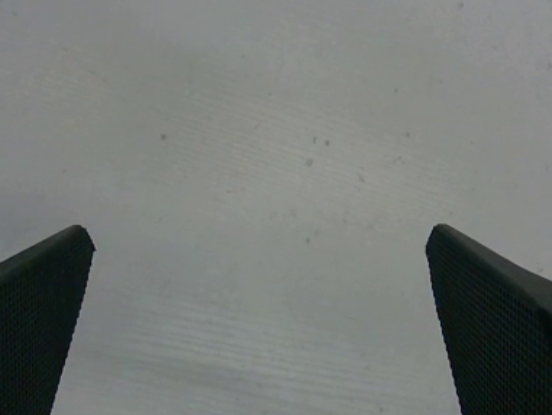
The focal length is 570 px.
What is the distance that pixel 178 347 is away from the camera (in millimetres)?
318

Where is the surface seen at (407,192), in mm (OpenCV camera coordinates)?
(81, -10, 346)

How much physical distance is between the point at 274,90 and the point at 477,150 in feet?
0.447

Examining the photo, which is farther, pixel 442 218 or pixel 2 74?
pixel 442 218

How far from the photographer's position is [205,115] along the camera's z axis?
31.6cm

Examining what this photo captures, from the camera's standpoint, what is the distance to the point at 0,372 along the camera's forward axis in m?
0.109

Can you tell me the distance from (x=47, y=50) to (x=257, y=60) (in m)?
0.114

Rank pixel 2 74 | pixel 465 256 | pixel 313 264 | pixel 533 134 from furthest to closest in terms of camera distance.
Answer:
pixel 533 134, pixel 313 264, pixel 2 74, pixel 465 256

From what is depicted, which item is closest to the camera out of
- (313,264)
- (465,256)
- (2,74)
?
(465,256)

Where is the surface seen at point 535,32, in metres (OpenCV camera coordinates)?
(0.171, -0.115, 0.362)

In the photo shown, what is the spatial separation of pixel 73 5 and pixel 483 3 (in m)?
0.249

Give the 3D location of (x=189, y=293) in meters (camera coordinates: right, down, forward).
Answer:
(-0.048, 0.047, 0.318)

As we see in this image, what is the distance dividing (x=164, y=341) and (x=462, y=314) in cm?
22.4

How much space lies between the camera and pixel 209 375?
32.3 cm

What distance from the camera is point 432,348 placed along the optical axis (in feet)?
1.162

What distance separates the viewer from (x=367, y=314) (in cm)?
34.3

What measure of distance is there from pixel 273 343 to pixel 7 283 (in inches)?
9.21

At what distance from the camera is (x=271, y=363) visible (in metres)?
0.331

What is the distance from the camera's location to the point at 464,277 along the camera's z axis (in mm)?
121

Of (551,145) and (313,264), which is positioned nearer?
(313,264)

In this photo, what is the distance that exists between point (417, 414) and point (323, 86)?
0.209 m

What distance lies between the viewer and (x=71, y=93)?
11.76 inches

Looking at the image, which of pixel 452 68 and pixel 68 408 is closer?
pixel 68 408
